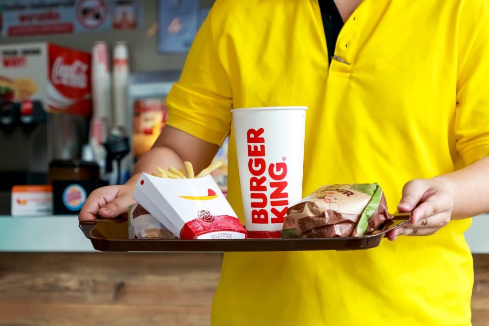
From where the picture was taken, the paper cup located at (269, 164) is about 1.16 metres away.
Of the brown tray located at (121, 241) and the shirt sleeve located at (202, 90), the one in front from the camera's view is the brown tray.
Tip to tip, the paper cup located at (269, 164) measures about 0.16 metres.
The length of the brown tray located at (121, 241) is about 0.37 metres.
End to end, the whopper sandwich located at (337, 212) spans about 0.12 metres.
For the paper cup located at (269, 164), the width is 0.08 metres.
